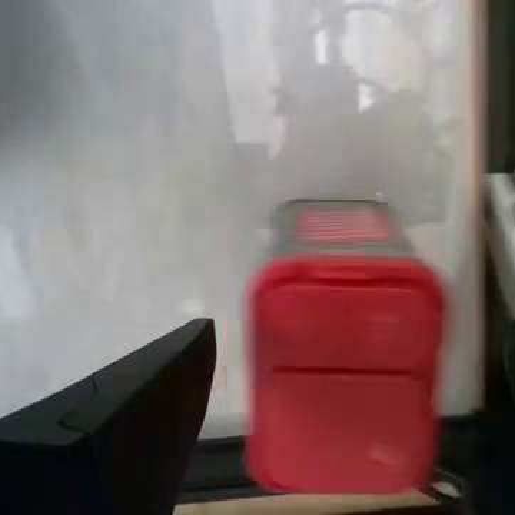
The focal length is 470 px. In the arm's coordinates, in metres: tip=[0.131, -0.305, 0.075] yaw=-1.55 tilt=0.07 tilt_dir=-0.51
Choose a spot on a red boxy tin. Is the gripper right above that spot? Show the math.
Red boxy tin: pixel (345, 365)
Spot straight below the gripper: (363, 335)
Error right in the image ≈ -0.004 m
Error up in the image ≈ -0.008 m
Image right, in the arm's axes = (cos(yaw), sin(yaw)) = (cos(-1.55), sin(-1.55)) = (0.021, -1.000)
Image up, in the arm's axes = (-sin(yaw), cos(yaw)) = (1.000, 0.021)
Move = error right · image right + error up · image up = -0.004 · (0.021, -1.000) + (-0.008) · (1.000, 0.021) = (-0.008, 0.004) m
Goal = tip + move = (0.131, -0.305) + (-0.008, 0.004) = (0.123, -0.301) m
Length of the move = √((-0.008)² + 0.004²) = 0.009 m
Lined up (within 0.02 m)? 0.009 < 0.02, so yes
